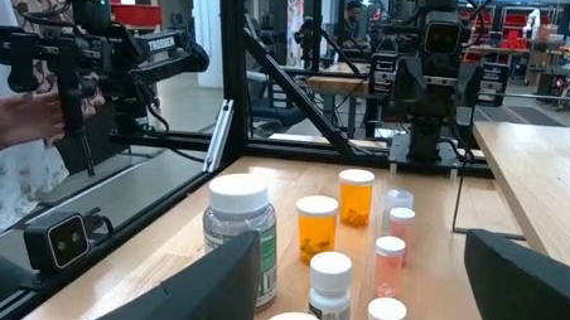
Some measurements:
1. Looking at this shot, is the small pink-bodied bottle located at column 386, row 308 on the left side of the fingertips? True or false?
false
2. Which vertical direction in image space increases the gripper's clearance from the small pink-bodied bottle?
up
